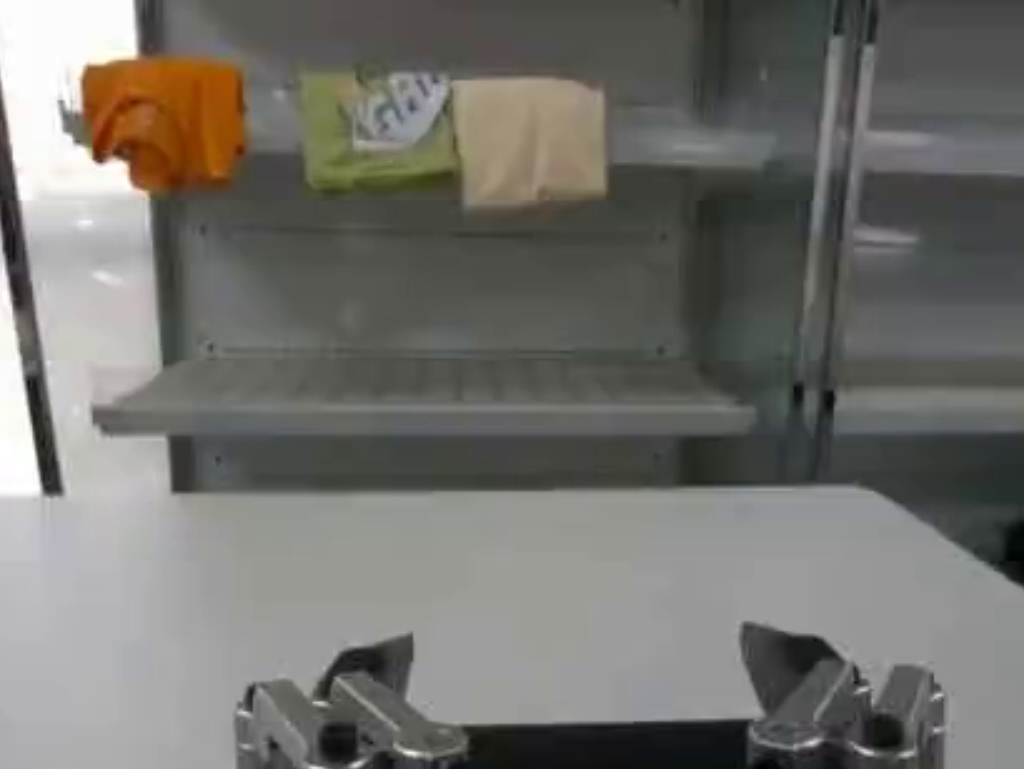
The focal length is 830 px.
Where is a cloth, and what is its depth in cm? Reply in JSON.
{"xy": [166, 111], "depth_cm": 99.2}
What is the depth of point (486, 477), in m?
1.53
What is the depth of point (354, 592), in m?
0.45
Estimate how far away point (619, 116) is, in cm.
118.1
